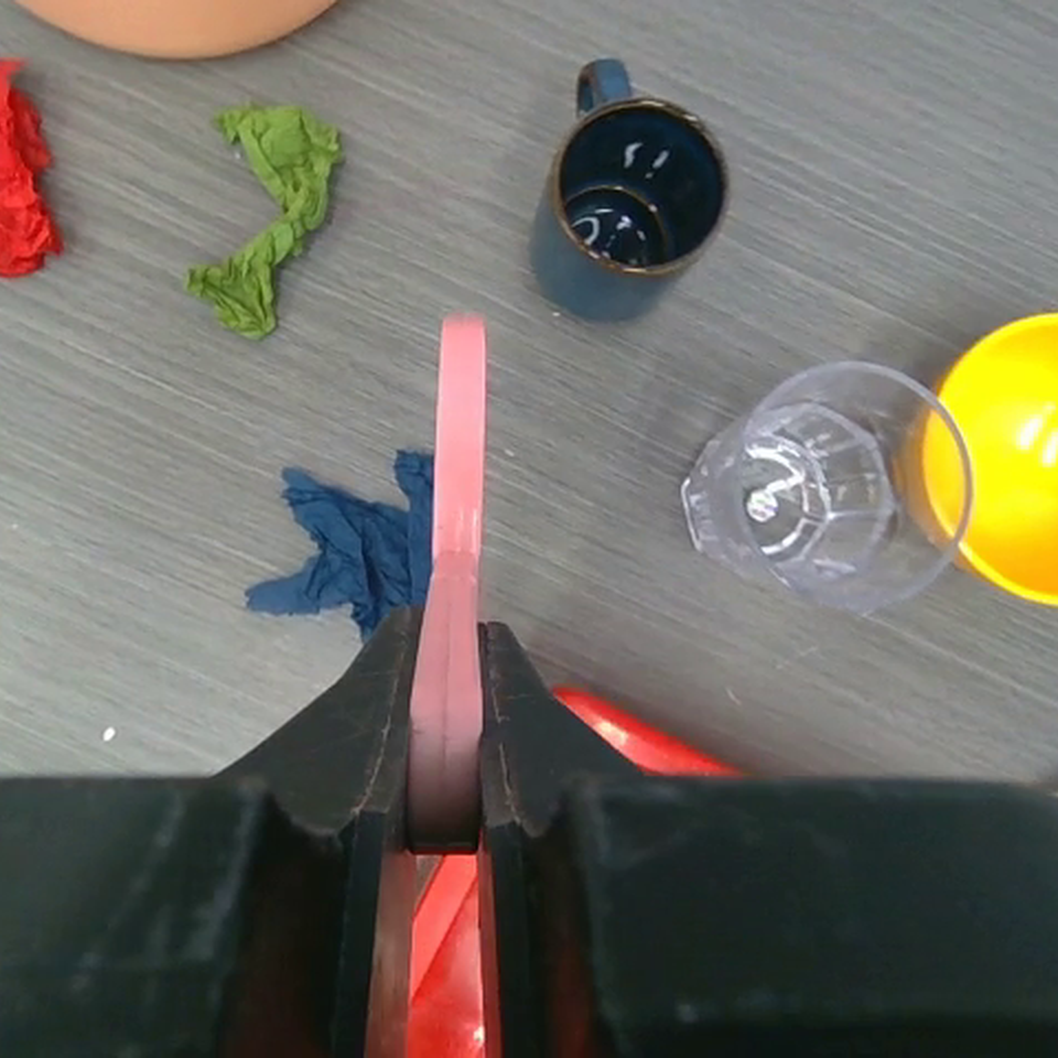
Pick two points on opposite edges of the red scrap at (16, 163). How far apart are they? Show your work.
Actual size ≈ 7.5 cm
Edge pixels: (4, 276), (24, 99)
Size in pixels = √((24 - 4)² + (276 - 99)²) = 178 px
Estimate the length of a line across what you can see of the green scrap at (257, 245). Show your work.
Actual size ≈ 9.5 cm
Edge pixels: (241, 333), (284, 106)
Size in pixels = √((284 - 241)² + (333 - 106)²) = 231 px
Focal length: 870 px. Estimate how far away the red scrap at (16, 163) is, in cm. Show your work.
Depth = focal length · actual size / size in pixels = 870 · 7.5 / 178 = 36.7 cm
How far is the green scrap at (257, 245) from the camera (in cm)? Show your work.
Depth = focal length · actual size / size in pixels = 870 · 9.5 / 231 = 35.8 cm
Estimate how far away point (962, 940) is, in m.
0.030
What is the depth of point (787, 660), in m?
0.373
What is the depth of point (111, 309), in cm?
36.5
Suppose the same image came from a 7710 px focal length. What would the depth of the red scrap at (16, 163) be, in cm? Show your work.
Depth = focal length · actual size / size in pixels = 7710 · 7.5 / 178 = 324.9 cm
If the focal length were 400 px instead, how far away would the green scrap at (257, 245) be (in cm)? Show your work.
Depth = focal length · actual size / size in pixels = 400 · 9.5 / 231 = 16.5 cm
